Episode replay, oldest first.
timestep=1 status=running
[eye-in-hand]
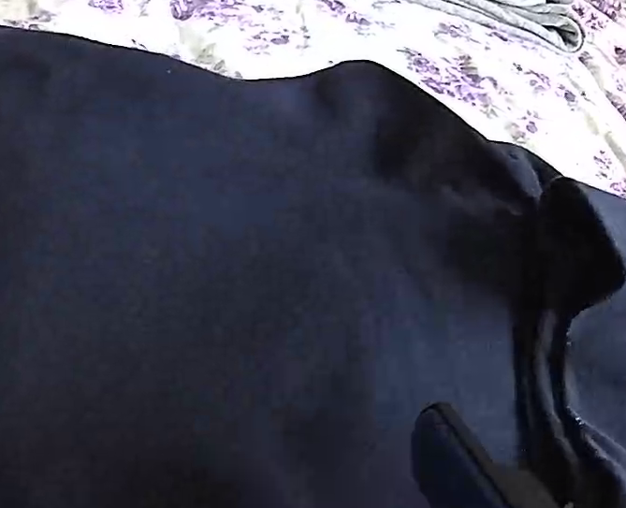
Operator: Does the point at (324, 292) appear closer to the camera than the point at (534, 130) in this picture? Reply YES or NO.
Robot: YES.
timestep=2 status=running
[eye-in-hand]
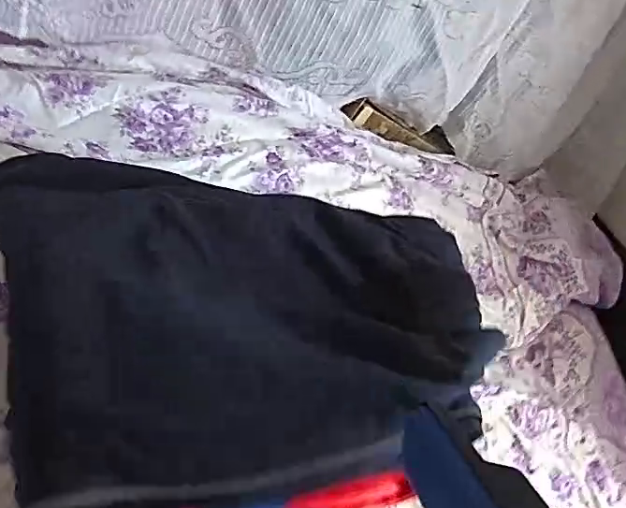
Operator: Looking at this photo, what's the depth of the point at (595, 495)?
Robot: Roughly 57.4 centimetres.
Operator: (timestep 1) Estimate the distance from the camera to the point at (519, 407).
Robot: It's roughly 16.8 centimetres from the lens.
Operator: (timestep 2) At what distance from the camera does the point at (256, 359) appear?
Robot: That's 23.8 centimetres.
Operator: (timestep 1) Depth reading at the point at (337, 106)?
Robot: Approximately 22.4 centimetres.
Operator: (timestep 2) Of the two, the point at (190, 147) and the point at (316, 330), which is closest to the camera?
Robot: The point at (316, 330), it seems.
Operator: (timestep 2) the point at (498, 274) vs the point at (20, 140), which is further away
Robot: The point at (498, 274), by depth.
